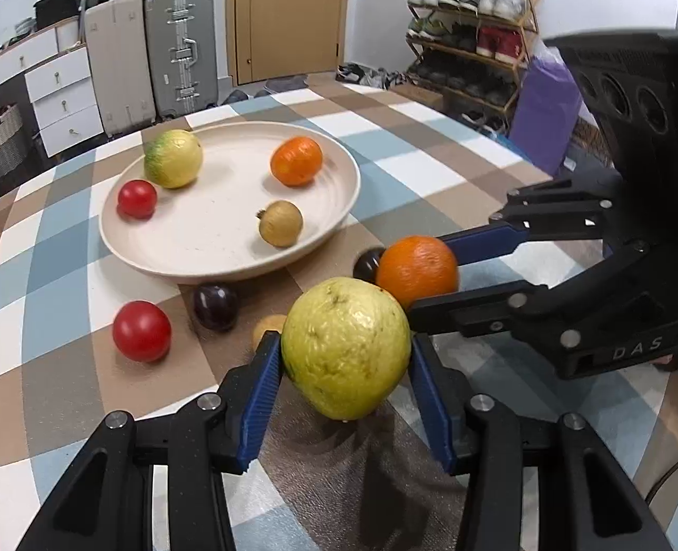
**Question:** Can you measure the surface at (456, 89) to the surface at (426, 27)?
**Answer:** Approx. 0.382 m.

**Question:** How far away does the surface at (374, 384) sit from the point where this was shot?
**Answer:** Approx. 0.101 m.

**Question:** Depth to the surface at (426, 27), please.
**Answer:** Approx. 1.242 m.

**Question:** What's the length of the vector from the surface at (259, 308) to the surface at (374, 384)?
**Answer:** Approx. 0.095 m.

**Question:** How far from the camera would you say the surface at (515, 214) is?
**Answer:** Approx. 0.152 m.

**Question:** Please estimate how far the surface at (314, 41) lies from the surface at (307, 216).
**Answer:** Approx. 2.370 m.

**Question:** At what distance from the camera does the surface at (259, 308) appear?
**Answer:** Approx. 0.175 m.

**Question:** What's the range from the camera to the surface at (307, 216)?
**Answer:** Approx. 0.226 m.

